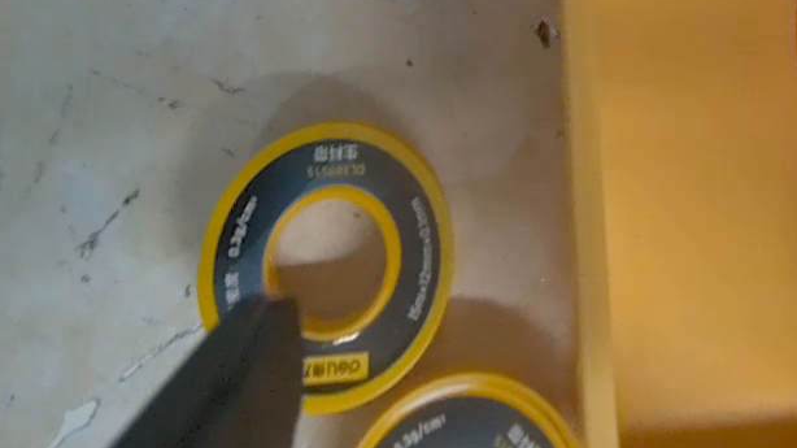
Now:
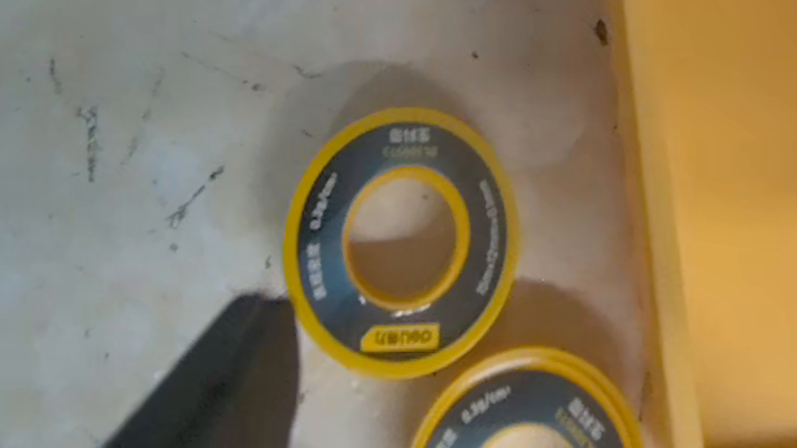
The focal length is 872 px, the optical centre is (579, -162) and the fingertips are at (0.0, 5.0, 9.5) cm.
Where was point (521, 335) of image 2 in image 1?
[457, 360]
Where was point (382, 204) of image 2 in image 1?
[309, 226]
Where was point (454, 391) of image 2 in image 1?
[386, 422]
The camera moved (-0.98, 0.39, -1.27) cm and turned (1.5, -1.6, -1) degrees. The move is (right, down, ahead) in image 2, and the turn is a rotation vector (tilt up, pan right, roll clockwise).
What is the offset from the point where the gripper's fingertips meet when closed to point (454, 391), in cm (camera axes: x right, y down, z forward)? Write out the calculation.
Same point in image 1: (386, 422)
Lens distortion: small
With the camera's turn undone = (386, 422) rotated by (-1.5, 1.6, 1) degrees = (398, 449)
Parallax in y = 449 − 391 = 58 px
Pixels from centre = 449 − (-162) = 611 px
Depth = (focal length × move down − pixels from centre × move ahead) ÷ parallax = (872 × 0.39 − 611 × (-1.27)) ÷ 58 = (340.08 − (-775.97)) ÷ 58 = 1116.05 ÷ 58 = 19.2 cm
Right of the camera ≈ -2.7 cm
Down from the camera ≈ 11.4 cm
From the fingertips = (right, down, depth) − fingertips = (-2.7, 11.4, 19.2) − (0.0, 5.0, 9.5) = (-2.7, 6.4, 9.7) cm
Is that point where the fingertips would close? no
